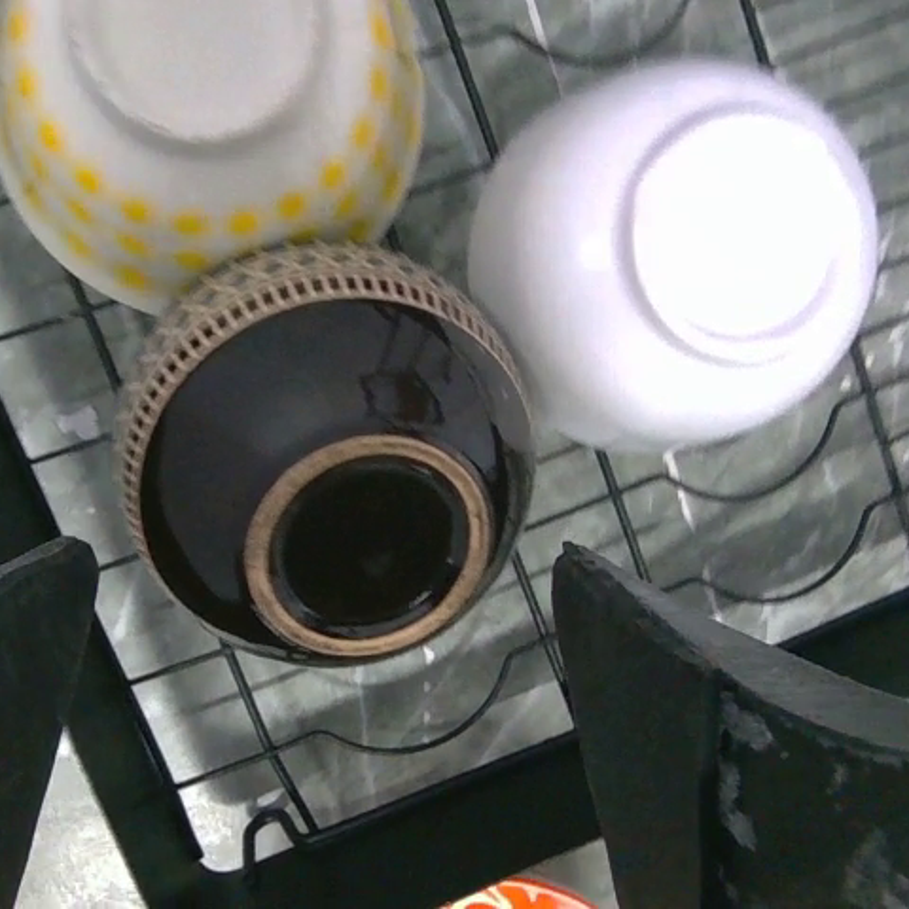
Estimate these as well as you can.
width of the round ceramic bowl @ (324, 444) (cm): 9.8
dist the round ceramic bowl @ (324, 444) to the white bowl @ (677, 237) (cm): 9.9
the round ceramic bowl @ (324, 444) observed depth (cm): 17.0
